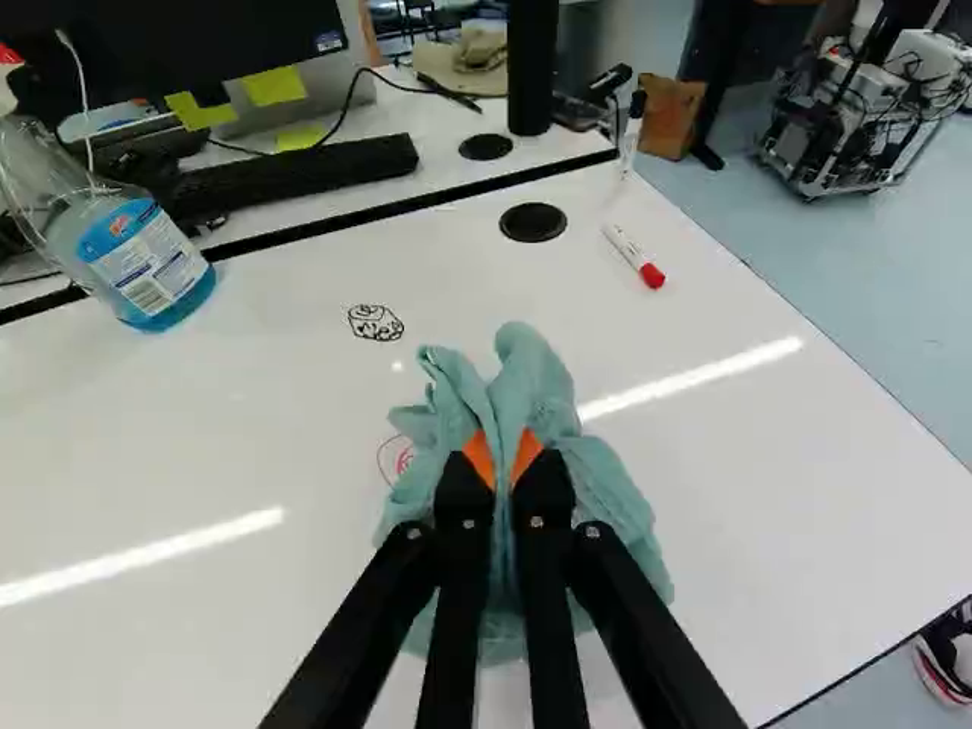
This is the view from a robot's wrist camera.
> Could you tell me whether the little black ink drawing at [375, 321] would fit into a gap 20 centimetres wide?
yes
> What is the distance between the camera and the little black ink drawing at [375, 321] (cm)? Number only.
39.8
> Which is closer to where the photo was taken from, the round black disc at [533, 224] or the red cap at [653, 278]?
red cap
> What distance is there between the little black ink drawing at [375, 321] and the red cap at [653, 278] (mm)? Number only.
307
